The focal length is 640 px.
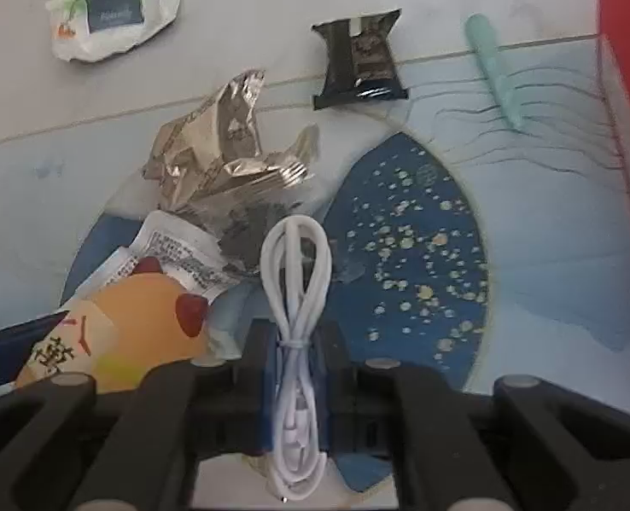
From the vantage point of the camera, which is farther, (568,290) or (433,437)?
(568,290)

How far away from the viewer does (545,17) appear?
34.1cm

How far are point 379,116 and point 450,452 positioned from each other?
0.951 feet

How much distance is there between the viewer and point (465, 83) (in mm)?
339

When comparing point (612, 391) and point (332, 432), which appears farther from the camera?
point (612, 391)

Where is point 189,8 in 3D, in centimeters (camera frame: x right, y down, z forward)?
(-9.6, -18.7, 45.3)

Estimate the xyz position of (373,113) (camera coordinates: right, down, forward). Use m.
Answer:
(0.033, -0.078, 0.346)

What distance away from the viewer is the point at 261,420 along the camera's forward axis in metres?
0.107

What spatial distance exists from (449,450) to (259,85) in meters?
0.293

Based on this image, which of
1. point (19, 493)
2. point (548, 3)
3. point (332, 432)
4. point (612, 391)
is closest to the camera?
point (19, 493)

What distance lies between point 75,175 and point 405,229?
23.0cm

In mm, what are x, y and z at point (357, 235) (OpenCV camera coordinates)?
(21, -10, 315)

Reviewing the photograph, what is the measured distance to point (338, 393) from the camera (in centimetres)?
10.6

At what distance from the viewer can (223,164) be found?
0.999 ft

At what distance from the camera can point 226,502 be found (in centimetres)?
25.3

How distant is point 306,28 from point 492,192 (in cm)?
17.8

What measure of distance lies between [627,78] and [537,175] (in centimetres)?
7.0

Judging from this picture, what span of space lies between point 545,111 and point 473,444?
0.276 metres

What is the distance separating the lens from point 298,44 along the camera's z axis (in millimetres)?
393

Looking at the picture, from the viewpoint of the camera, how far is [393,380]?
10.1 cm

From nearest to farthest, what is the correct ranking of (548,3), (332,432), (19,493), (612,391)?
(19,493), (332,432), (612,391), (548,3)

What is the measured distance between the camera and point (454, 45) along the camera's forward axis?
35.2 centimetres
